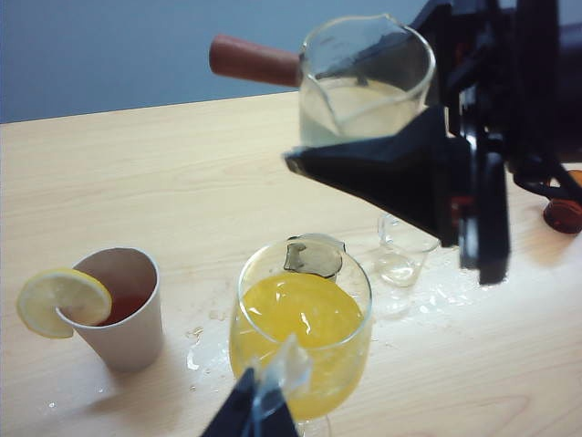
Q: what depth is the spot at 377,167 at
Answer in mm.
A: It's 175 mm away.
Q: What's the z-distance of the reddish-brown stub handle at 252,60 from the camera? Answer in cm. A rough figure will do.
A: Somewhere near 20 cm.
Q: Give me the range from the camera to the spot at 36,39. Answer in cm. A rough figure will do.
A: Depth: 71 cm.
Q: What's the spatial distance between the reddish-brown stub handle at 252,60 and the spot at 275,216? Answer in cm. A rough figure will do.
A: Roughly 32 cm.
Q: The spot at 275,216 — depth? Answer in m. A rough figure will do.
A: Looks like 0.52 m.
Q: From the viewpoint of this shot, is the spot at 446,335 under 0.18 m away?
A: no
